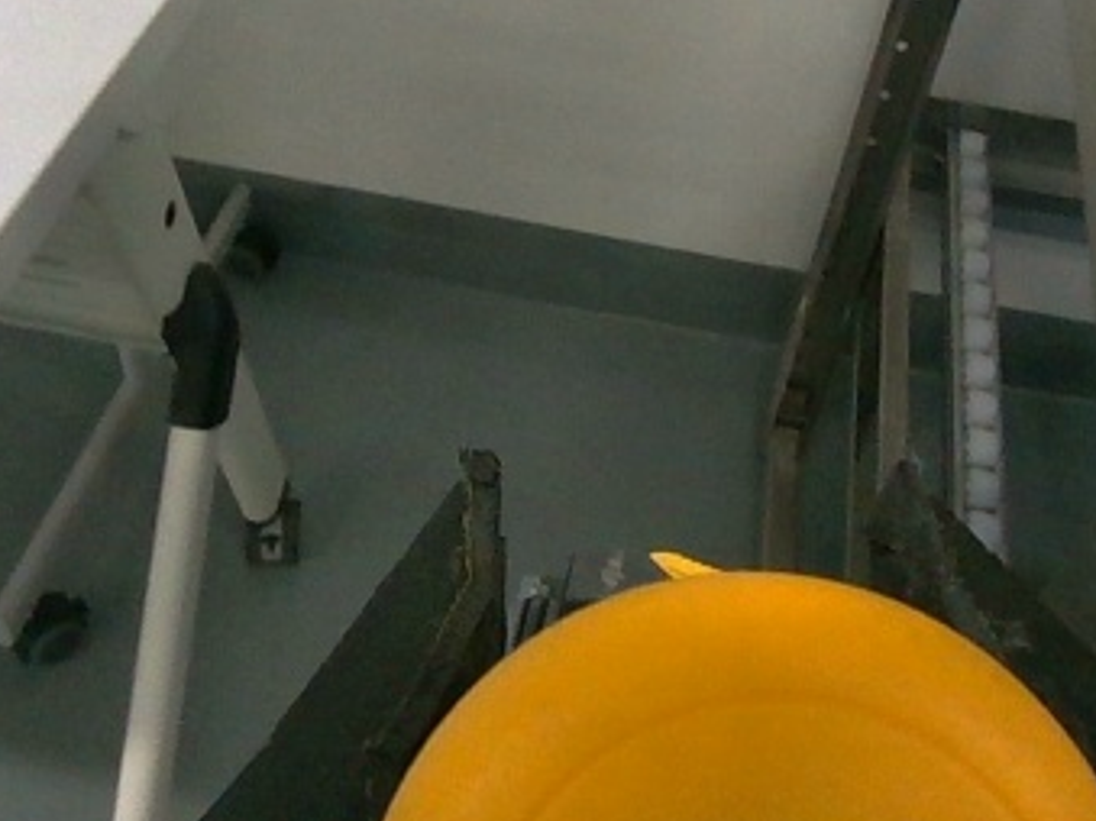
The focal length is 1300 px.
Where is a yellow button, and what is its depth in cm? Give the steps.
Position in the image: (729, 770)
Endpoints: (408, 772), (1091, 772)
Size in pixels = 1091 - 408 = 683 px
Physical size ≈ 3.4 cm
Depth = focal length * physical size / size in pixels = 1300 * 3.4 / 683 = 6.5 cm
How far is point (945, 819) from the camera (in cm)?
6.4
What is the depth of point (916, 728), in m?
0.066
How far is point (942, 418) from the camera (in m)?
1.038
